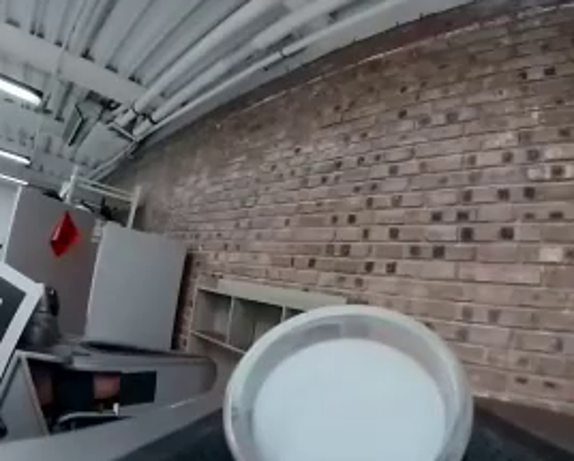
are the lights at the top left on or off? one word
on
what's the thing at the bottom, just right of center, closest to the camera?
a round white container
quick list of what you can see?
A round white container, a brick wall, a cubby shelf, grey partitions, a red diamond-shaped item and ceiling pipes.
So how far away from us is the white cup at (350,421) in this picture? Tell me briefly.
Roughly 6.9 centimeters.
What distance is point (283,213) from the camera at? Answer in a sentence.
It's roughly 145.6 centimeters from the lens.
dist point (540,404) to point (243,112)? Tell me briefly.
Somewhere around 203.5 centimeters.
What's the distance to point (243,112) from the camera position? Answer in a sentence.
Point (243,112) sits about 199.1 centimeters away.
